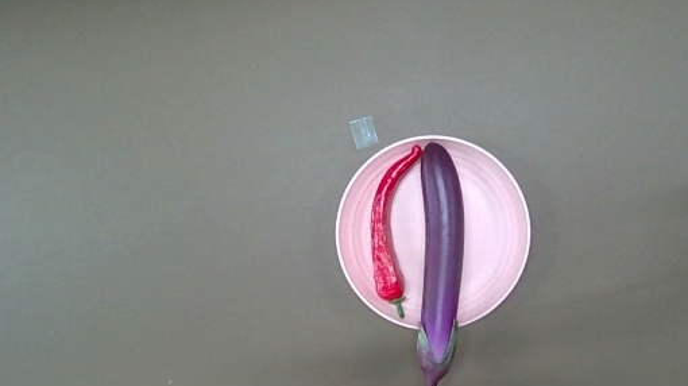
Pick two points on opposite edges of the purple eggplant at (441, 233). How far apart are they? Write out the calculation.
True span ≈ 23.1 cm
Edges: (438, 381), (443, 148)
Span in the image = √((443 - 438)² + (381 - 148)²) = 233 px
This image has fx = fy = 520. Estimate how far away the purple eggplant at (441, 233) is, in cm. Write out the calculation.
Depth = focal length × true span / span in the image = 520 × 23.1 / 233 = 51.6 cm
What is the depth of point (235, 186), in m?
0.561
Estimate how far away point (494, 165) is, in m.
0.524
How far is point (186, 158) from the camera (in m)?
0.561
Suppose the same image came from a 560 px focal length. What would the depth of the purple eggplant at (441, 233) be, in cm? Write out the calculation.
Depth = focal length × true span / span in the image = 560 × 23.1 / 233 = 55.5 cm
